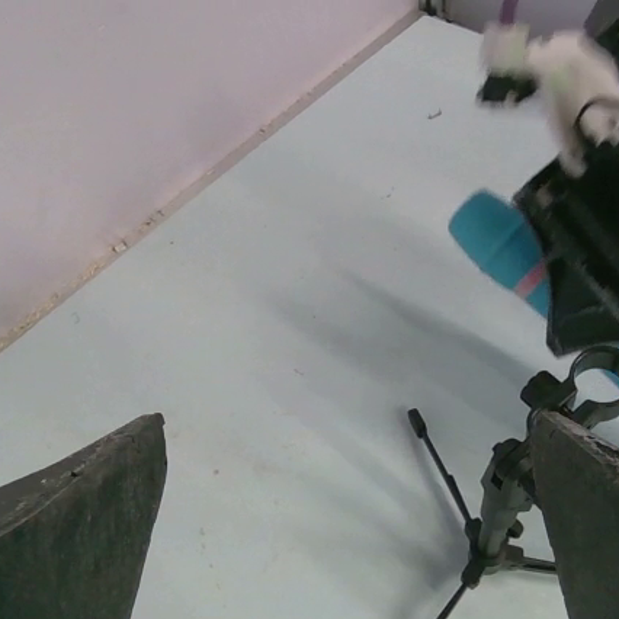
Out of the small stand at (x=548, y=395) and the light blue microphone, the TCP is closer to the small stand.
